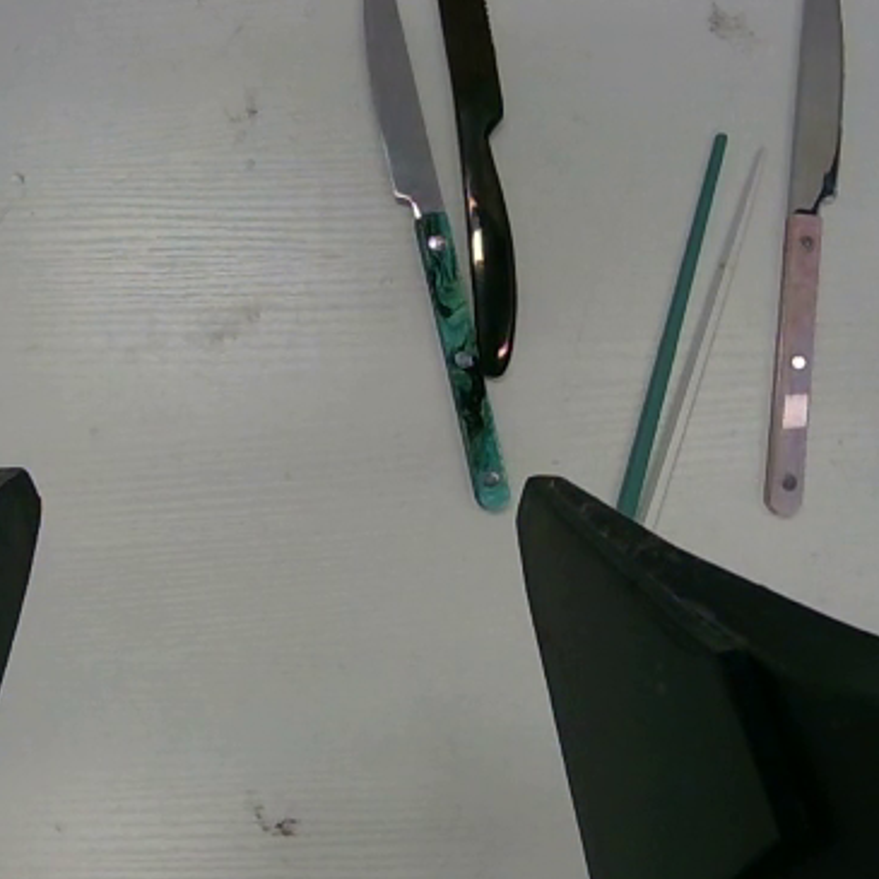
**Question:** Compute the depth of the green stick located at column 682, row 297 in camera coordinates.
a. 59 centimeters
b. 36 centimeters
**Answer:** b.

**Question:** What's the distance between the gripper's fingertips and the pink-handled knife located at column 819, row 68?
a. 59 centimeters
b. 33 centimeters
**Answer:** b.

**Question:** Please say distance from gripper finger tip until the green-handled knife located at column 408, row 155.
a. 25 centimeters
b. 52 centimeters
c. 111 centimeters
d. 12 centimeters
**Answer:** a.

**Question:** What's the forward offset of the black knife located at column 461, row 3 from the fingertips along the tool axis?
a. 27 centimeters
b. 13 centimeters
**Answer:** a.

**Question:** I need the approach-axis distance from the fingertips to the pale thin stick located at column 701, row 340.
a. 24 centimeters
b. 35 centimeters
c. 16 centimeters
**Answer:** c.

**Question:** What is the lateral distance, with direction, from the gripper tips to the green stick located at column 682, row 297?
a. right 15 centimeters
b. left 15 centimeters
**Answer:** a.

